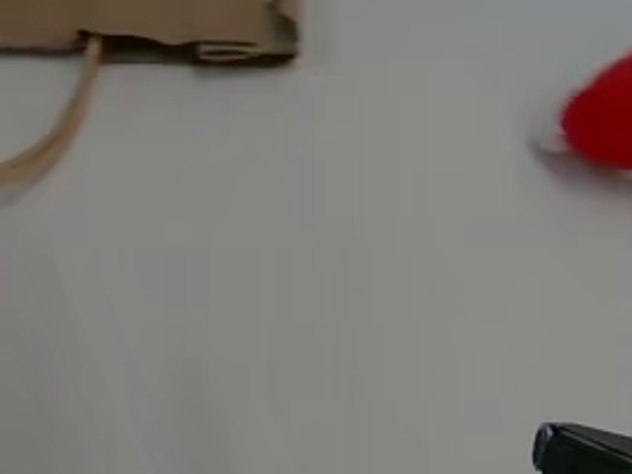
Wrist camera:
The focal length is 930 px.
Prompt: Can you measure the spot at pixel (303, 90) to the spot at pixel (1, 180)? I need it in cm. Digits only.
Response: 11.3

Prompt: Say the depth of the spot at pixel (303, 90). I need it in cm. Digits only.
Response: 34.9

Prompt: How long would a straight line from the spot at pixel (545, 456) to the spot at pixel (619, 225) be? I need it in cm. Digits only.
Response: 21.4

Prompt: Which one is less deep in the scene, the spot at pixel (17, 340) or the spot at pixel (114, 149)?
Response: spot at pixel (17, 340)

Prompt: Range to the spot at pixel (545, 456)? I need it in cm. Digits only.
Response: 10.6

